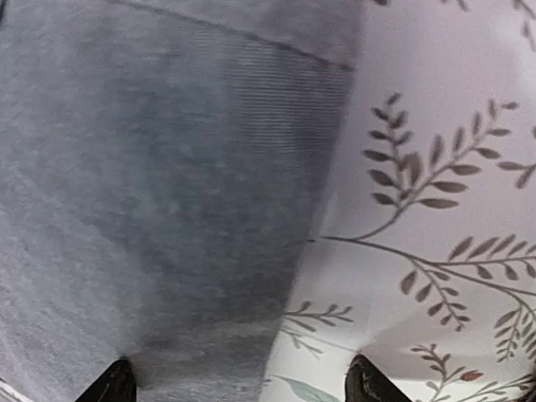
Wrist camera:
Check whether the grey shirt at column 139, row 174 lies right of the TCP.
A. No B. Yes
A
What's the camera's distance to the grey shirt at column 139, row 174?
A. 8.4 cm B. 4.2 cm C. 2.1 cm
A
need the TCP aimed at the grey shirt at column 139, row 174, camera frame up or down?
A. down B. up
B
